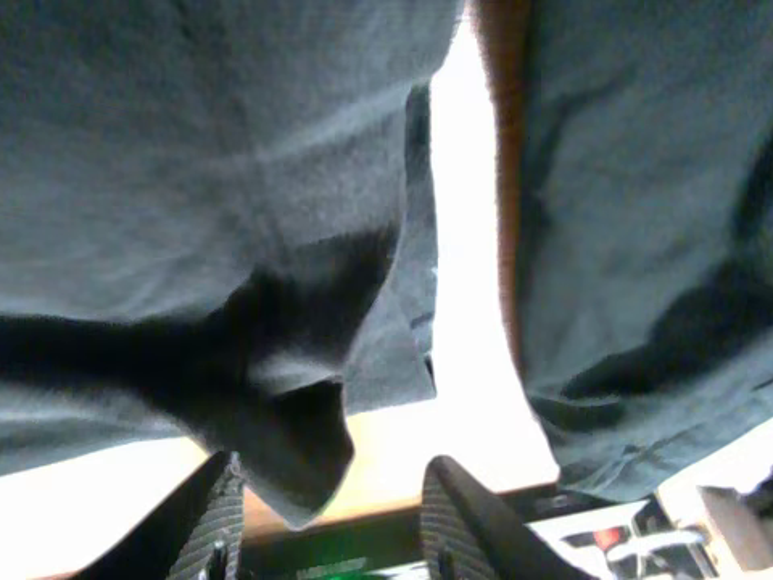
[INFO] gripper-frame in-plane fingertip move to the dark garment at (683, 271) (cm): right: 8.3; up: 2.4
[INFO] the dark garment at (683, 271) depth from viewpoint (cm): 12.2
